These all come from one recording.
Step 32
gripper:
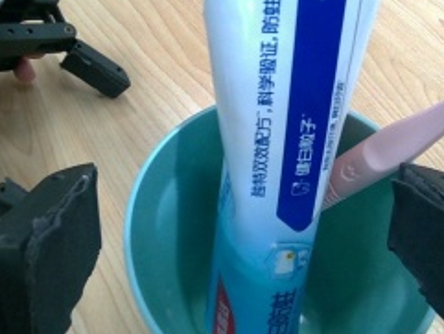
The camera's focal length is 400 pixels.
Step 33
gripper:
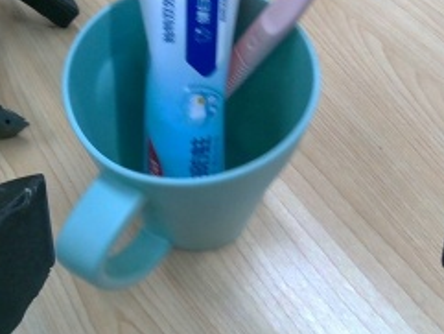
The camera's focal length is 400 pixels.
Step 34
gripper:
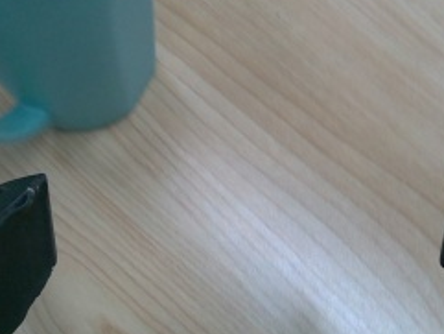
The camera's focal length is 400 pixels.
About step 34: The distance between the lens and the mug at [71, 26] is 13.2 cm.
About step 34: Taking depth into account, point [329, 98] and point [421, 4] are 8.7 cm apart.
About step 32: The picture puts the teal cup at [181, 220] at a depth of 14.4 cm.
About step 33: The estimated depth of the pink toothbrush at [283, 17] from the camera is 13.8 cm.
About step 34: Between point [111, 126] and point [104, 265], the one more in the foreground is point [104, 265].
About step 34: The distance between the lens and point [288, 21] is 22.4 cm.
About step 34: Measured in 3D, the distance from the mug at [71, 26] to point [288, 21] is 13.2 cm.
